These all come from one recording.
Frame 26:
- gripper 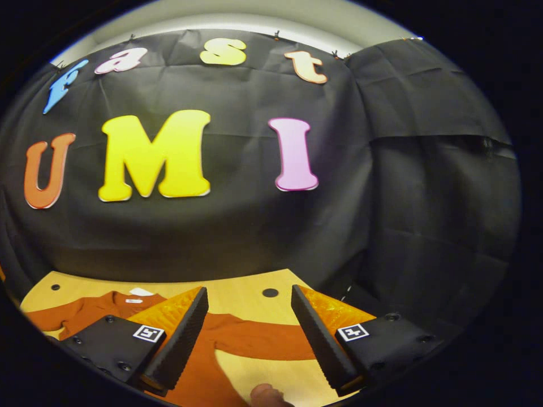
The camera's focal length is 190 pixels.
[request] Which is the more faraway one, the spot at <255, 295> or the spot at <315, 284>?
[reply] the spot at <315, 284>
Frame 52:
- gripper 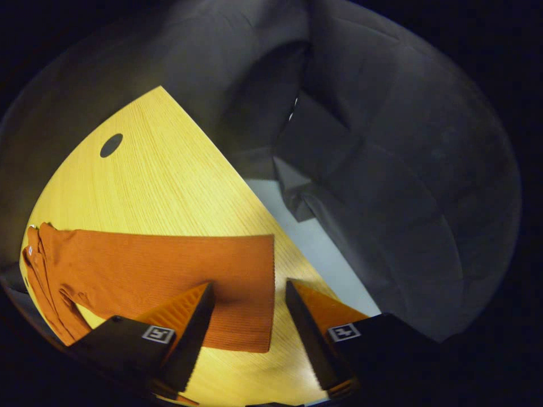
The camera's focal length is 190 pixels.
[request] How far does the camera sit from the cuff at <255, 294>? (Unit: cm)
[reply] 12.8 cm
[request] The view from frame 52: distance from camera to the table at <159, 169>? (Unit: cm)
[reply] 17.3 cm
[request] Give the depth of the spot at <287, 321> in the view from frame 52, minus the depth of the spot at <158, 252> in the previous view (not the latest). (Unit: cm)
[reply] -36.2 cm
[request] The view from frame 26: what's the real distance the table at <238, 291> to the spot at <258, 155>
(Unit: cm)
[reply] 52.1 cm
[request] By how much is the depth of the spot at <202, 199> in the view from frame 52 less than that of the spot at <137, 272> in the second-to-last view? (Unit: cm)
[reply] 30.0 cm
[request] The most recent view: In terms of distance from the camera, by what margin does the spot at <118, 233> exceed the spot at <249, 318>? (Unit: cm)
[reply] 2.8 cm
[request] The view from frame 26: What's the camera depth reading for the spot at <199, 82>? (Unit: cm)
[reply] 50.1 cm
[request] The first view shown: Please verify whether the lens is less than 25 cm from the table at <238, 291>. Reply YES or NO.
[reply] NO
